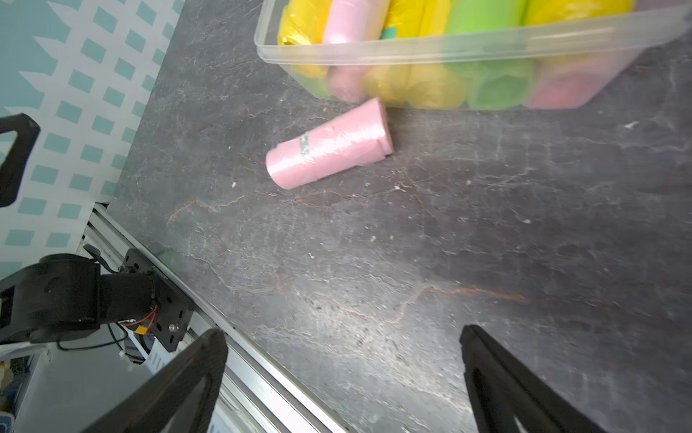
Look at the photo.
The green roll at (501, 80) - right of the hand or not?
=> yes
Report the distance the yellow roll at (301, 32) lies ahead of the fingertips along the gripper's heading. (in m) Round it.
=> 0.19 m.
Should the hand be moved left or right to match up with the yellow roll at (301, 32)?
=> I'd say left.
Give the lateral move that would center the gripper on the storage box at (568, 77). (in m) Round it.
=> Should be 0.15 m right.
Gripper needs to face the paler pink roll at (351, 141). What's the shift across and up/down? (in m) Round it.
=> 0.01 m right and 0.04 m up.
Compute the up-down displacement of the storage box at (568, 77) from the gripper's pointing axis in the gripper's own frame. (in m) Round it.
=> Roughly 0.09 m up.
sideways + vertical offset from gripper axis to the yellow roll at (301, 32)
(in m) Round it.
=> You'd move 0.04 m left and 0.12 m up.
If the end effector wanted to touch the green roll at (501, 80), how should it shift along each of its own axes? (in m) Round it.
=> You'd move 0.12 m right, 0.09 m up and 0.14 m forward.
